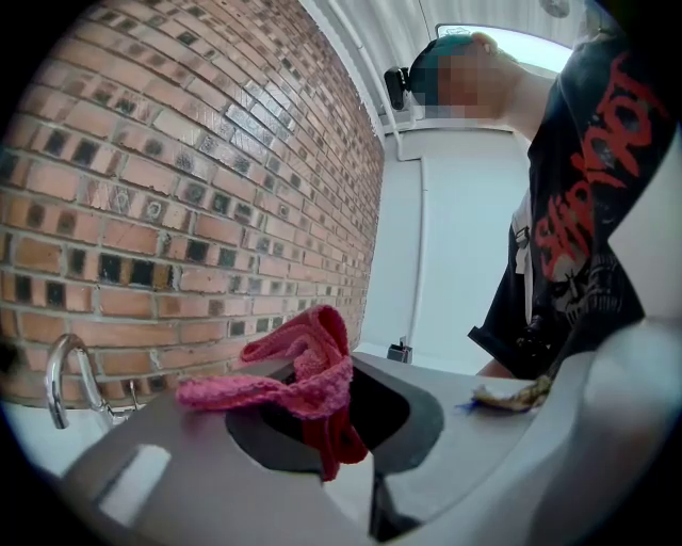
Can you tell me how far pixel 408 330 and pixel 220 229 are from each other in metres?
1.233

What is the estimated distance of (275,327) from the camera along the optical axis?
1.684 ft

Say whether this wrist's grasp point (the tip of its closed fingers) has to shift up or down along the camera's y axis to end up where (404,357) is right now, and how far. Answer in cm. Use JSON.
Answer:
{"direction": "down", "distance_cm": 41.7}

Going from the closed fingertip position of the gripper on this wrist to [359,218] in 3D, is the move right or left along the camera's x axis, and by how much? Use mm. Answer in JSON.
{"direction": "right", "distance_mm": 97}

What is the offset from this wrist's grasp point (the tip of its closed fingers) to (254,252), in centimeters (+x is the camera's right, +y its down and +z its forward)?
(-26.1, -10.9, 31.0)

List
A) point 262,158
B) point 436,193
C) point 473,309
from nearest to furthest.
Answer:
point 262,158 → point 473,309 → point 436,193

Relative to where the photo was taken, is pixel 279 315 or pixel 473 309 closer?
pixel 279 315

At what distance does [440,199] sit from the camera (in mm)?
1123

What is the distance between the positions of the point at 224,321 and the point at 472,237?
1.466 metres

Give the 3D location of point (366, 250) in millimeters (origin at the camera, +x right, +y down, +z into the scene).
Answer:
(166, -162, 1176)

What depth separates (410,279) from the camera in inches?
45.91

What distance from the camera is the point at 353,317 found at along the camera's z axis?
1102 mm

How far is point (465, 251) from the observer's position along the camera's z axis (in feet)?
3.304

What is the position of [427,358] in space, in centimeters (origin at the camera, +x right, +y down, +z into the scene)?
(61.7, 63.8, 101.6)

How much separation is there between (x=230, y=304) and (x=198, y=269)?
12.4 cm

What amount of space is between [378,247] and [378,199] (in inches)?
17.07

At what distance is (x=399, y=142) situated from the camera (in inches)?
50.24

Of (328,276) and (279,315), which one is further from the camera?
(328,276)

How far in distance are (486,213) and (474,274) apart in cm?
49.0

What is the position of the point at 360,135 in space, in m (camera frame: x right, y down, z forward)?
(0.117, -0.932, 0.905)

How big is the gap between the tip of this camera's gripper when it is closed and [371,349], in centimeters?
112.3

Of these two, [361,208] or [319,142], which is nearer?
[319,142]

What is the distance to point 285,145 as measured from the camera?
0.440 m

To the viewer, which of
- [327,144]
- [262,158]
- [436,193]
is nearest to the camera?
[262,158]

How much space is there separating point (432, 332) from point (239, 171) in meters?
1.346

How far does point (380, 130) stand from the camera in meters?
1.271

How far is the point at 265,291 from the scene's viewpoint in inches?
18.51
